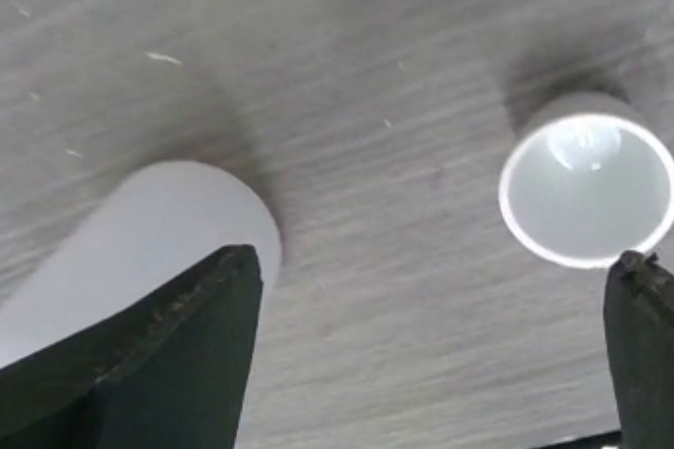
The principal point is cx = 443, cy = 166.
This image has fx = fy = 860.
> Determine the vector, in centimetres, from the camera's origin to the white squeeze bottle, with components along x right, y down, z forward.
(-7.5, 1.3, 24.9)
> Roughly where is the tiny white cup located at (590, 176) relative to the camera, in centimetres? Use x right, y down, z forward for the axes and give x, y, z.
(3.8, 0.3, 22.2)
